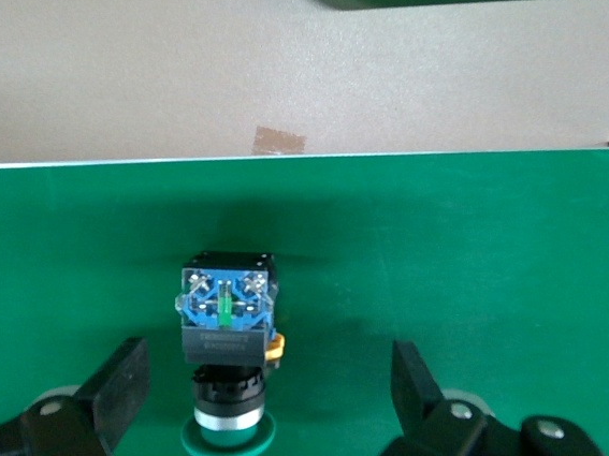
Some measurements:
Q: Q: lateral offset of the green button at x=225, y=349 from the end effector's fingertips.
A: 1.7 centimetres left, more or less.
